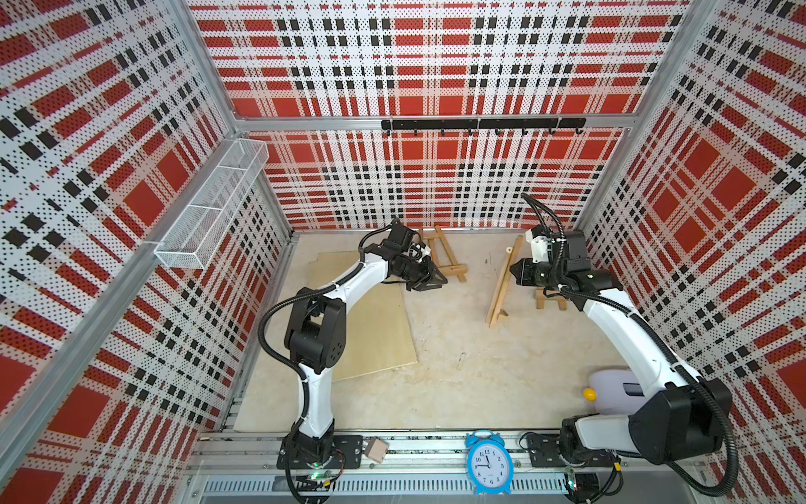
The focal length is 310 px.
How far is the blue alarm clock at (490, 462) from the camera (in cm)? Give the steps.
Edge pixels: (468, 464), (512, 459)
Physical size ≈ 10.1 cm
Size in the image = √((512 − 468)² + (464 − 459)²) = 44 px
Depth = focal length × physical size ÷ size in the image = 310 × 10.1 ÷ 44 = 71.2 cm
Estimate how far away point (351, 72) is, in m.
0.823
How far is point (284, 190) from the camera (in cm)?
111.9
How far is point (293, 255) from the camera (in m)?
1.179
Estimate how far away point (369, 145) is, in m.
0.993
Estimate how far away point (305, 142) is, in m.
0.977
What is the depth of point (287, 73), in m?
0.823
